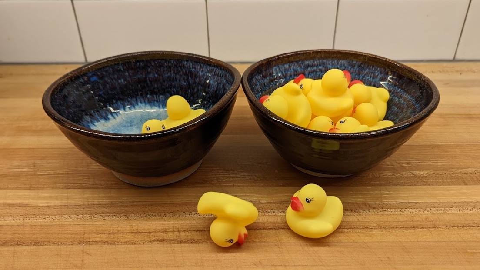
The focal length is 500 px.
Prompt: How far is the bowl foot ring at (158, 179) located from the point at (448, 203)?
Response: 23.3 cm

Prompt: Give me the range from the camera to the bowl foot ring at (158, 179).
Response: 40.9 cm

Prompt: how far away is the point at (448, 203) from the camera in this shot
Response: 39.6 cm

